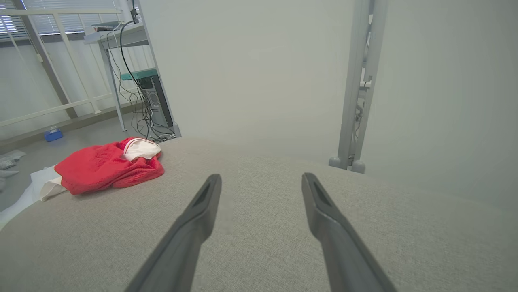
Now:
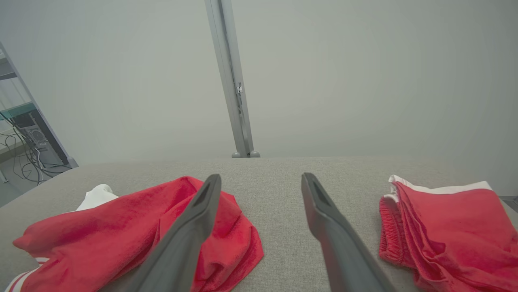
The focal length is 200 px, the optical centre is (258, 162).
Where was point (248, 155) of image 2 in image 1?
[350, 164]
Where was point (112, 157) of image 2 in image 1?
[208, 131]
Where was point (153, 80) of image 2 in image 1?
[267, 60]
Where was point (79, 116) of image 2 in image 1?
[190, 88]
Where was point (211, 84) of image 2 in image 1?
[332, 72]
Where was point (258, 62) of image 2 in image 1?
[406, 51]
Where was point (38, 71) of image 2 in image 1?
[165, 41]
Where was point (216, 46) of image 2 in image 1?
[354, 25]
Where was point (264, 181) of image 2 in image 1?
[412, 225]
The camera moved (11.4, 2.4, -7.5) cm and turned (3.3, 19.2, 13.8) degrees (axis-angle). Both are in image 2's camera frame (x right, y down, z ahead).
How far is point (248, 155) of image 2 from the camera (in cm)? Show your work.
Same point in image 1: (350, 164)
Lens distortion: small
Corrected for the turn = (350, 164) rotated by (-3.3, -19.2, -13.8) degrees = (277, 162)
Parallax in x = 277 - 248 = 29 px
Pixels from centre = 277 - 258 = 19 px
Depth = (focal length * move right - pixels from centre * move ahead) / parallax = (200 * 11.4 - 19 * (-7.5)) / 29 = (2280 - (-142.5)) / 29 = 2422.5 / 29 = 83.5 cm
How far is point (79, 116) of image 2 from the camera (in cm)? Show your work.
Same point in image 1: (190, 88)
Lens distortion: small
Corrected for the turn = (190, 88) rotated by (-3.3, -19.2, -13.8) degrees = (86, 117)
Parallax in x = 86 - 79 = 7 px, too small to triangulate
Estimated depth ~ 89.7 cm
